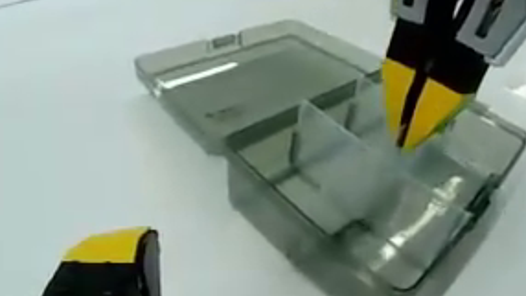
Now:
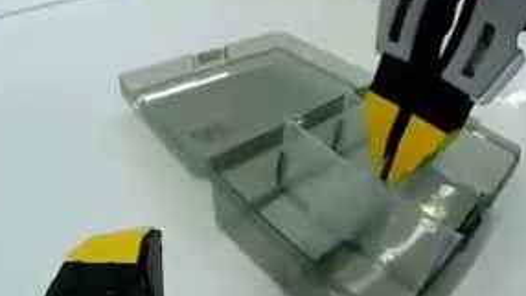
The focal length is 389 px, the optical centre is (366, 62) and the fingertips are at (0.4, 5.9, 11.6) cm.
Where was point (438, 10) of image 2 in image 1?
out of view
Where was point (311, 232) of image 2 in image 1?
[325, 209]
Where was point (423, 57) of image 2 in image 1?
[437, 21]
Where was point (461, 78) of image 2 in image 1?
[475, 38]
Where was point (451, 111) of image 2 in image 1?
[466, 72]
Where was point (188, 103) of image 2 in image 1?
[203, 88]
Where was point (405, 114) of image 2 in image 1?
[421, 78]
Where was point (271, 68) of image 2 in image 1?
[283, 54]
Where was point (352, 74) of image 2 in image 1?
[363, 59]
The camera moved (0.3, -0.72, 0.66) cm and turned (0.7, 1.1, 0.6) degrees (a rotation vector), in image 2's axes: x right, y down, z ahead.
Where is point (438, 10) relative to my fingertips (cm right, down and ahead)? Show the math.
Match in image 1: out of view, so can't triangulate
Estimated depth ≈ 19.0 cm
Right of the camera = (x − centre x) × depth ÷ focal length = (438 − 366) × 19.0 ÷ 389 = 3.5 cm
Down from the camera = (y − centre y) × depth ÷ focal length = (10 − 62) × 19.0 ÷ 389 = -2.5 cm
From the fingertips = (right, down, depth) − fingertips = (3.5, -2.5, 19.0) − (0.4, 5.9, 11.6) = (3.1, -8.4, 7.4) cm
If I closed now, would that point be between the fingertips? no
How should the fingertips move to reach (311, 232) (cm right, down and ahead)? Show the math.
Match in image 1: (325, 209)
Lens distortion: too large to triangulate
Estimated depth ≈ 20.2 cm
Right of the camera ≈ -3.1 cm
Down from the camera ≈ 9.5 cm
From the fingertips = (right, down, depth) − fingertips = (-3.1, 9.5, 20.2) − (0.4, 5.9, 11.6) = (-3.5, 3.6, 8.6) cm
If I closed now, would that point be between the fingertips? no
